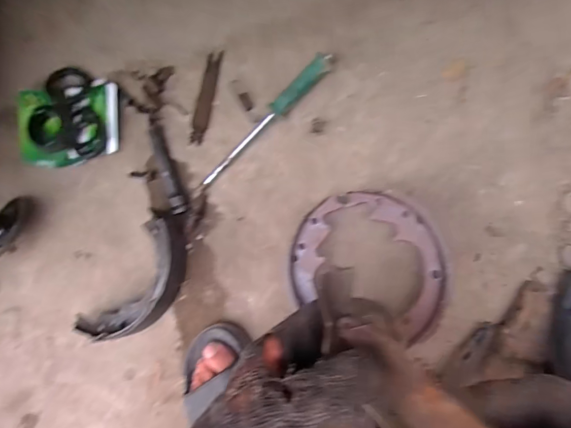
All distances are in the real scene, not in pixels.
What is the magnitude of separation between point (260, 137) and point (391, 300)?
284 mm

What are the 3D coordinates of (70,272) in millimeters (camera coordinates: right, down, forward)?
(-318, 87, 604)

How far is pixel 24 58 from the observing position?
643mm

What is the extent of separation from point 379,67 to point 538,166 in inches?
9.50

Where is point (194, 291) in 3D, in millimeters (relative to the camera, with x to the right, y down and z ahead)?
(-129, 112, 566)

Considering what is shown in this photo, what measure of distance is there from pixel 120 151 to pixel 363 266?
39.3 centimetres

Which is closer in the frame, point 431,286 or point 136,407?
point 431,286

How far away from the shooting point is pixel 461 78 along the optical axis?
481mm

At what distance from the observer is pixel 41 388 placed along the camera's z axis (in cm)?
61.4

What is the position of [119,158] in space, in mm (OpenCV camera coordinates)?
(-243, -82, 592)

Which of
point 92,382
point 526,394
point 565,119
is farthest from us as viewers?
point 92,382

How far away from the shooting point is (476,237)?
0.466m

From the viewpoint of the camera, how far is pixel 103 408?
1.866 feet

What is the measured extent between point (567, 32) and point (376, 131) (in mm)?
264

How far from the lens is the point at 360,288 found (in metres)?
0.492

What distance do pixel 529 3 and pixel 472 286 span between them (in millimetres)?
368

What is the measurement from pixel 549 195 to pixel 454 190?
0.113 meters

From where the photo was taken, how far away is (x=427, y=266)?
0.458 metres

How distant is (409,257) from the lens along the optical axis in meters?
0.481

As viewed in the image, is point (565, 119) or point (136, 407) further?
point (136, 407)

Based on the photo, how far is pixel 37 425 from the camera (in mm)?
597

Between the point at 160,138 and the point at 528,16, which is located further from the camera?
the point at 160,138

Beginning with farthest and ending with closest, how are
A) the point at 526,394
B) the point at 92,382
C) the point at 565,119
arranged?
the point at 92,382 → the point at 565,119 → the point at 526,394
